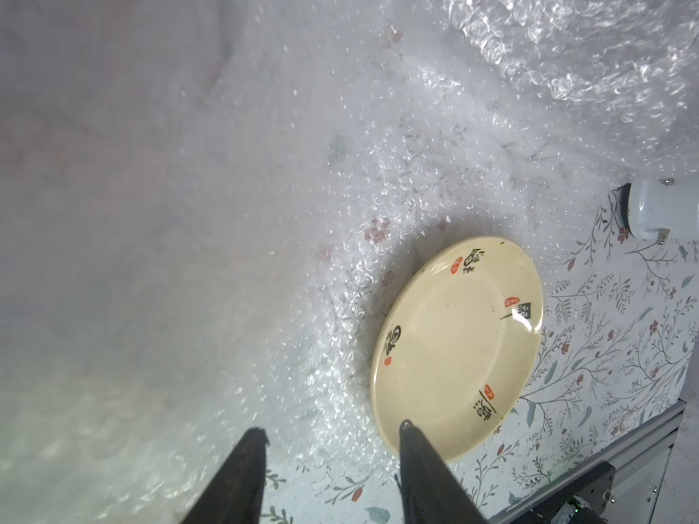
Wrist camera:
How far left or right should I steer the arm to line up with the cream plate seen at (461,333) (centimeters)?
right 8.4 centimetres
the depth at the cream plate (centimeters)?
21.9 centimetres
